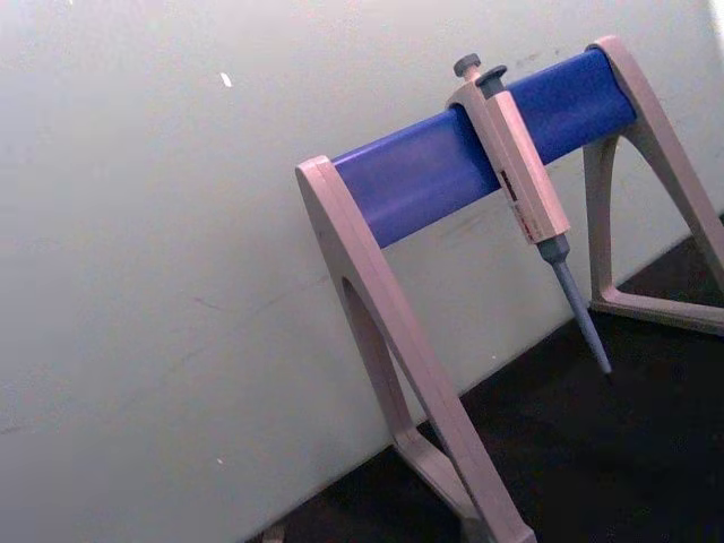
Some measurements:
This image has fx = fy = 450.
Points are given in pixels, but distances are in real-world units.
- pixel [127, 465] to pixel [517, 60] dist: 20 inches
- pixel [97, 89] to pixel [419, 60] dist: 10 inches
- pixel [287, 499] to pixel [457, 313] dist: 10 inches
